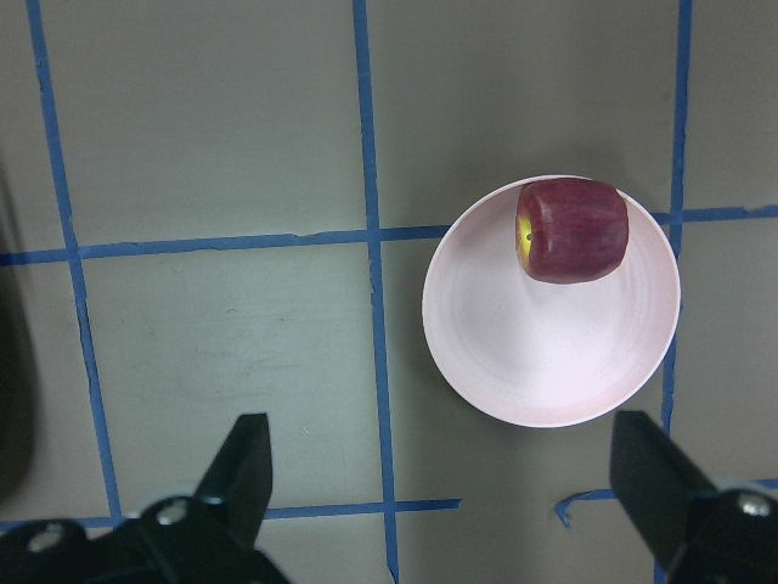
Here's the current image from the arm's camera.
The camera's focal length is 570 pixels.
Q1. After mirroring the image left-to-right, on which side of the gripper, right or left, would the apple sit?
A1. Left.

Q2. If the robot was trying to centre the apple, did its aim overshoot to the left?
A2. Yes.

